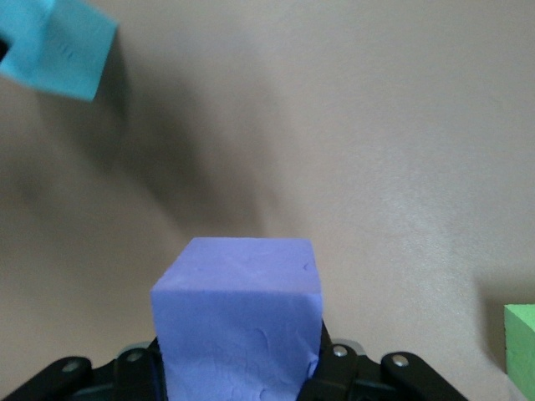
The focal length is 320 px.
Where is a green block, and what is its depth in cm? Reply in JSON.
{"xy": [519, 315], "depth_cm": 22.4}
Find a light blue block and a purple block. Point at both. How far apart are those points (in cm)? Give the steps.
Light blue block: at (60, 39), depth ~ 19.7 cm
Purple block: at (236, 304), depth ~ 10.8 cm
Gap in the image plane ~ 17.8 cm
Depth gap = 19.7 - 10.8 = 8.9 cm
Straight-line distance = sqrt(gap in the image plane**2 + depth gap**2) = sqrt(17.8**2 + 8.9**2) = 19.9 cm
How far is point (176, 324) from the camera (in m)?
0.111
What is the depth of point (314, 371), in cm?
10.2
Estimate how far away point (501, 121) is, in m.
0.221
